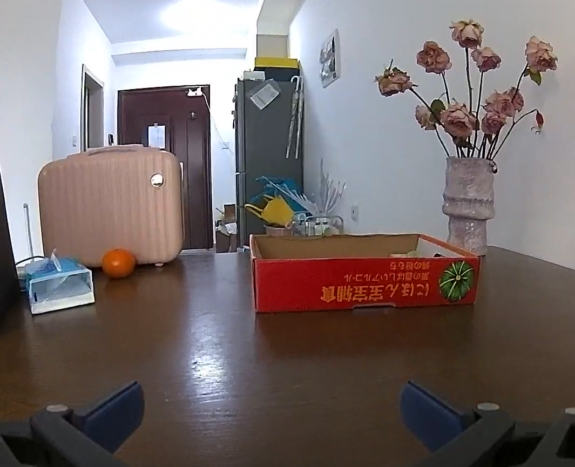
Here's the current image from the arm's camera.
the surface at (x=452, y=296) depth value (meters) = 0.54
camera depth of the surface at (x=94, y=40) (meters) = 3.50
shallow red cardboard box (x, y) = (x=364, y=283)
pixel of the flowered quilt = Can't see any flowered quilt
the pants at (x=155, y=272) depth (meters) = Not in the image
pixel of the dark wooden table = (x=223, y=347)
